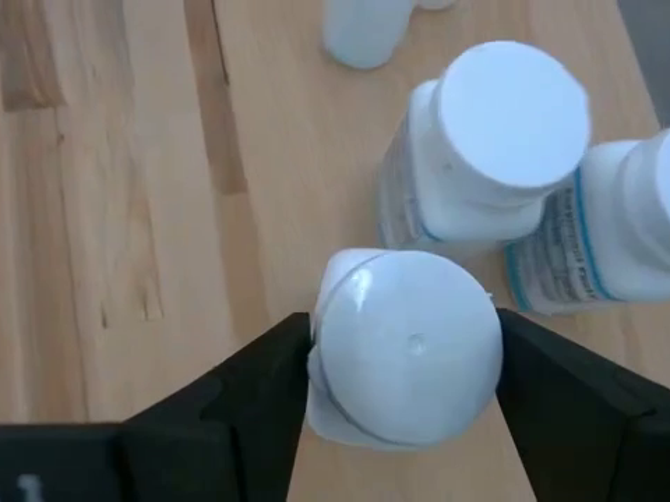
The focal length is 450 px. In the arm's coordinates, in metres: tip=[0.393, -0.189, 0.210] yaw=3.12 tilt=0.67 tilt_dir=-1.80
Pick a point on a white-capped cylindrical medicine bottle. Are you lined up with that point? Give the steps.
White-capped cylindrical medicine bottle: at (406, 342)
Spot straight below the gripper: (402, 333)
Offset right in the image ≈ -0.004 m
Offset up in the image ≈ -0.004 m
Image right, in the arm's axes = (cos(yaw), sin(yaw)) = (cos(3.12), sin(3.12)) = (-1.000, 0.022)
Image up, in the arm's axes = (-sin(yaw), cos(yaw)) = (-0.022, -1.000)
Move = offset right * image right + offset up * image up = -0.004 * (-1.000, 0.022) + (-0.004) * (-0.022, -1.000) = (0.004, 0.004) m
Target = tip + move = (0.393, -0.189) + (0.004, 0.004) = (0.397, -0.185) m
Distance to move = sqrt(0.004^2 + 0.004^2) = 0.006 m
Lined up (within 0.02 m)? 0.006 < 0.02, so yes
